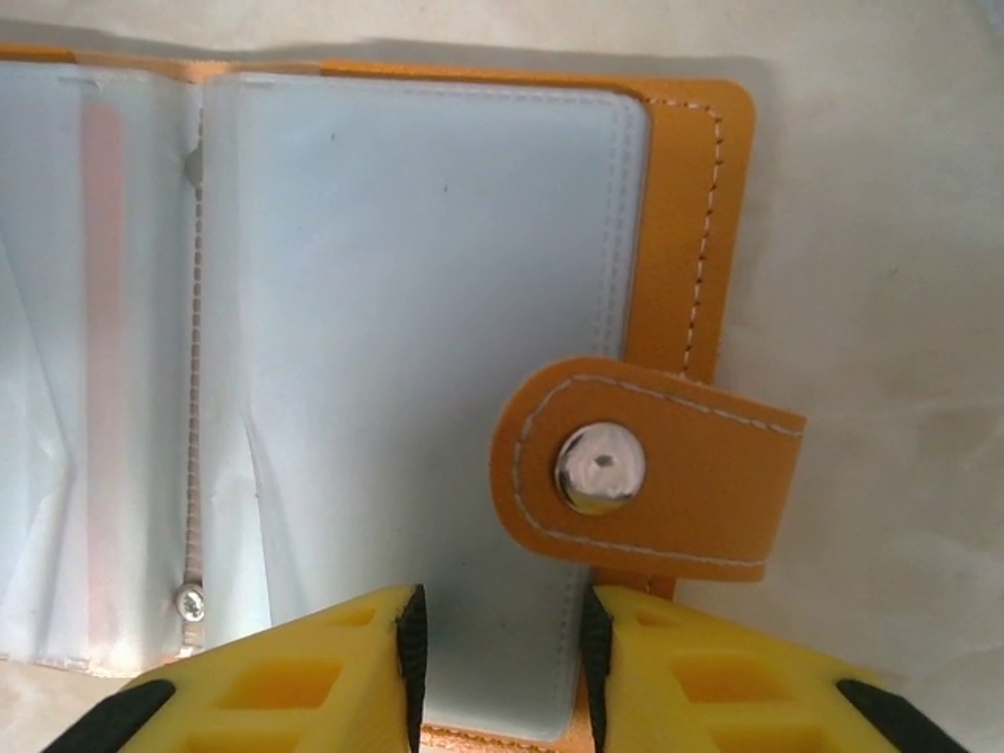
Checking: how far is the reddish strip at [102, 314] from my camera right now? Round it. about 9cm
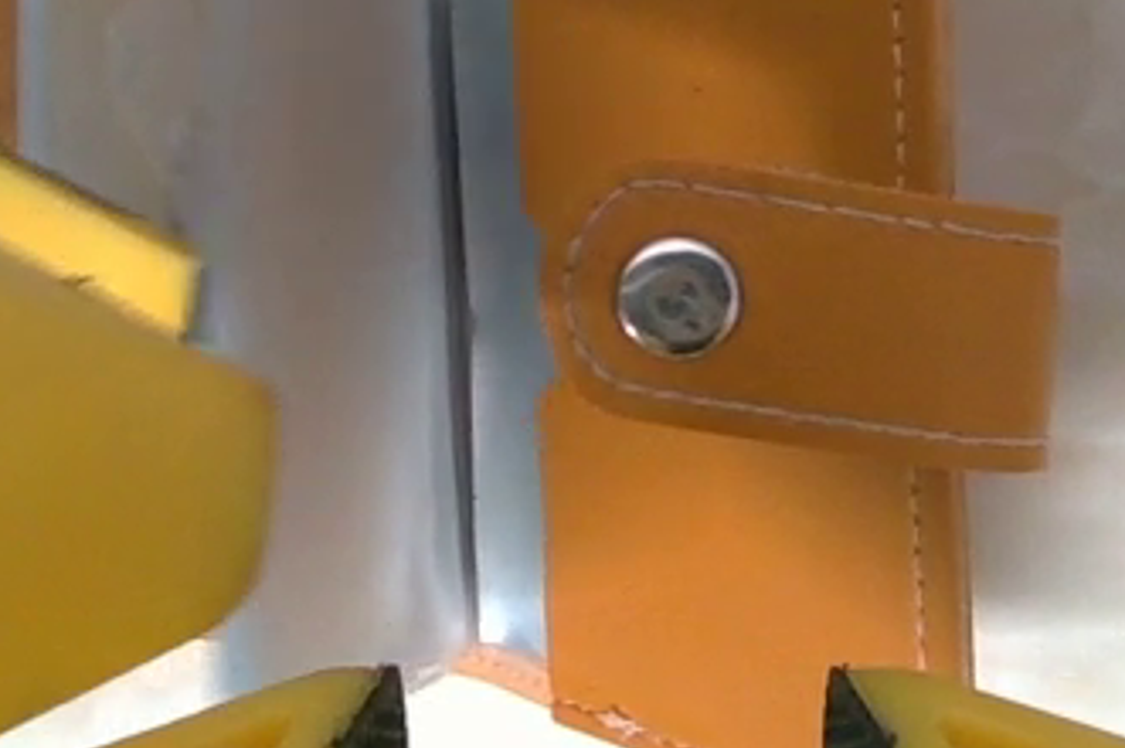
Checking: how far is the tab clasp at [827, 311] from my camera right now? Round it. about 11cm
